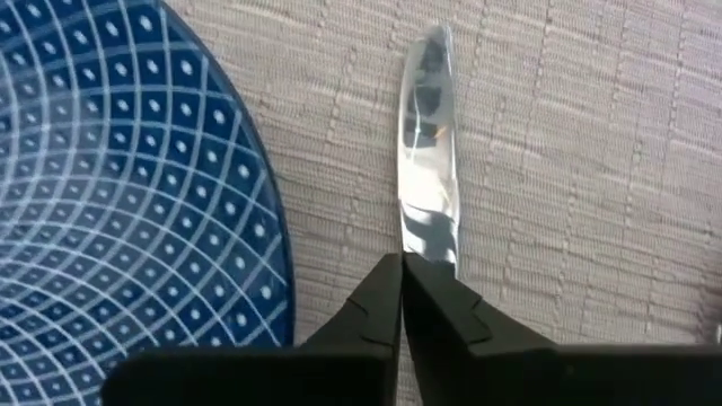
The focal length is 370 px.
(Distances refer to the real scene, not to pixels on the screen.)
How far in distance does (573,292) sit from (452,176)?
5.9 centimetres

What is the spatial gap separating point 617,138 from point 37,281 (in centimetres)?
19.3

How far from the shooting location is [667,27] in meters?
0.144

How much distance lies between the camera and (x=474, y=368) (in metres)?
0.054

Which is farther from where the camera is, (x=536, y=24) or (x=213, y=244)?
(x=536, y=24)

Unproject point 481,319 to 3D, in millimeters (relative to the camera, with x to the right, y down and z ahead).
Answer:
(21, 20, 65)

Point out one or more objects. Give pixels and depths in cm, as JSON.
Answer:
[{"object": "plate", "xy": [124, 193], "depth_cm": 10.3}, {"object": "knife", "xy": [429, 147], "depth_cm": 12.3}]

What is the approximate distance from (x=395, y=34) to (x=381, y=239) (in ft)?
0.236

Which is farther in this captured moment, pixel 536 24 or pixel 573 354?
pixel 536 24

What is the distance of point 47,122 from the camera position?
0.103 m

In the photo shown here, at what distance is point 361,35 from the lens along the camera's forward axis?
12.6 centimetres

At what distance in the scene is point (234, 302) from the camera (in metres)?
0.101

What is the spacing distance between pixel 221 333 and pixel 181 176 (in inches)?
1.78

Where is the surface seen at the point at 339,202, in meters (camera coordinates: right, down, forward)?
(-0.007, -0.001, 0.119)

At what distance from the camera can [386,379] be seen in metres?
0.036

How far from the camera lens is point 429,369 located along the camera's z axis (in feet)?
0.252

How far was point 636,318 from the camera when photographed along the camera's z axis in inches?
5.07

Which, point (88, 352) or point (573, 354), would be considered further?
point (88, 352)
